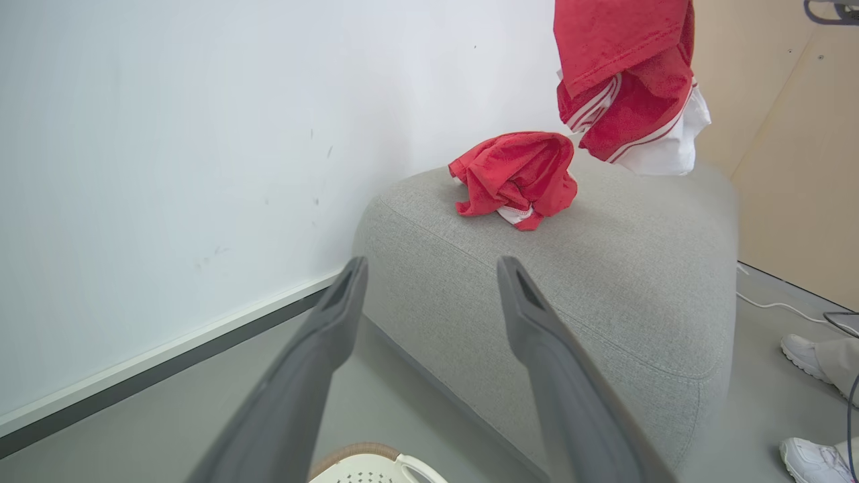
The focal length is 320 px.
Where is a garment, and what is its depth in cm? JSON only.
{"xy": [511, 170], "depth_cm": 41.2}
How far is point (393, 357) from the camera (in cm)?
64.8
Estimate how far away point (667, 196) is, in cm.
62.7
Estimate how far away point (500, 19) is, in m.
0.74
